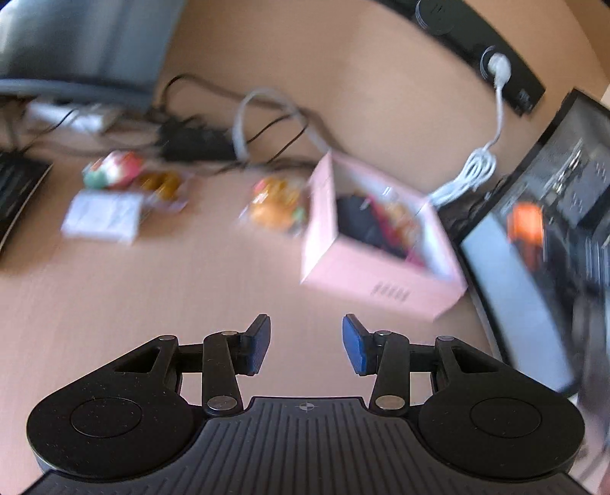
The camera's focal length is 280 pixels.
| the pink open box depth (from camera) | 29 cm |
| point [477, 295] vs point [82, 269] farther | point [477, 295] |
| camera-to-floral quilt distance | not in view |
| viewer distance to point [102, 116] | 30 cm |
